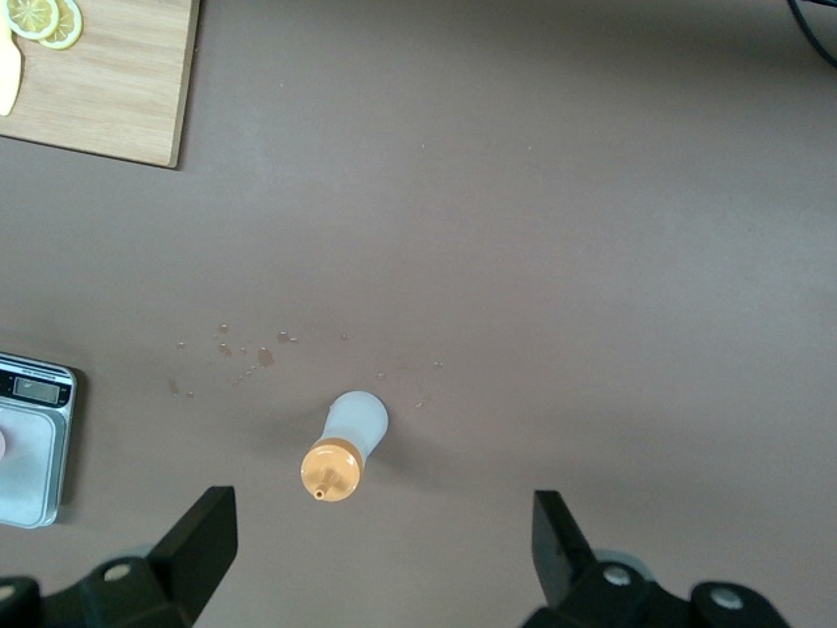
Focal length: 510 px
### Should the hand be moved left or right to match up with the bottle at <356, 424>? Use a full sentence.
To center on the bottle at <356, 424>, the arm must translate left.

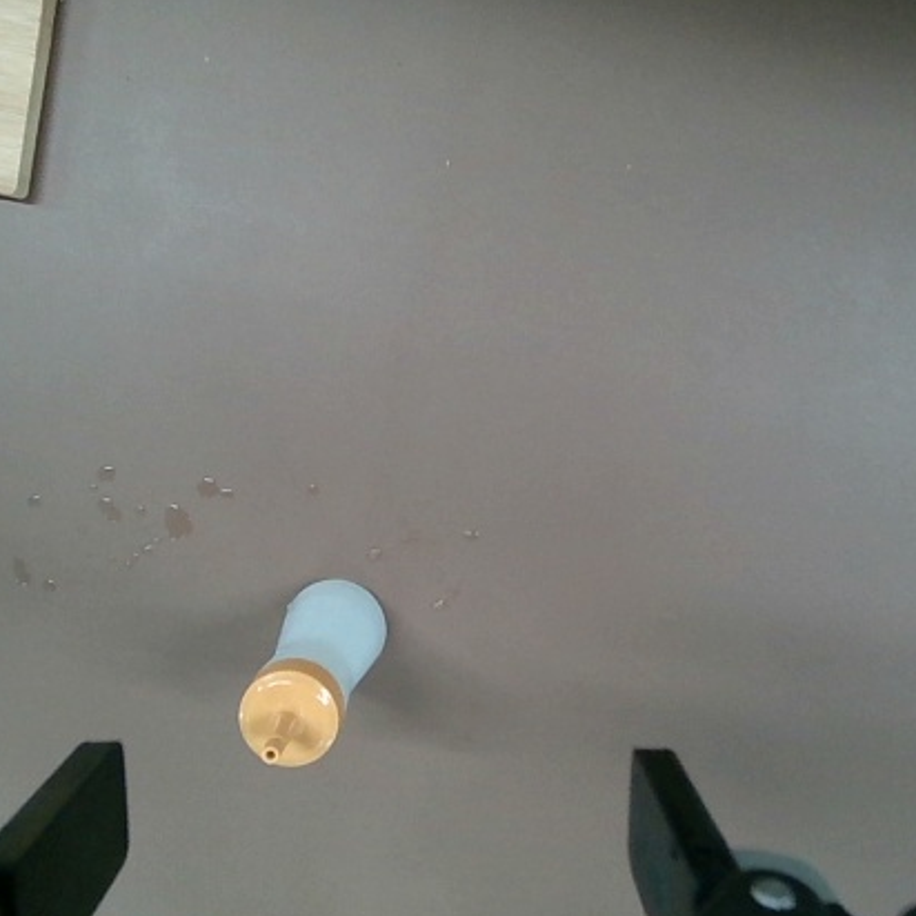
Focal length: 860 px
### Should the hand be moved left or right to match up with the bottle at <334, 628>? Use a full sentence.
To center on the bottle at <334, 628>, the arm must translate left.

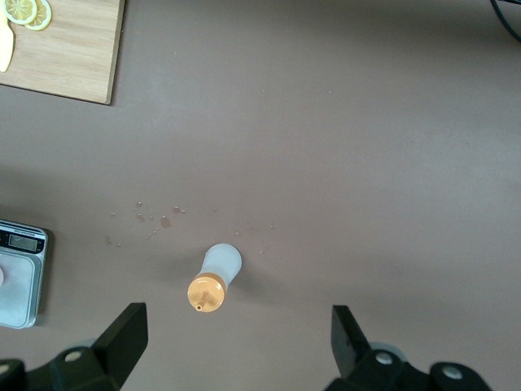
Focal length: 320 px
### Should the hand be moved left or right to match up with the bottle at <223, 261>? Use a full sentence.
To center on the bottle at <223, 261>, the arm must translate left.

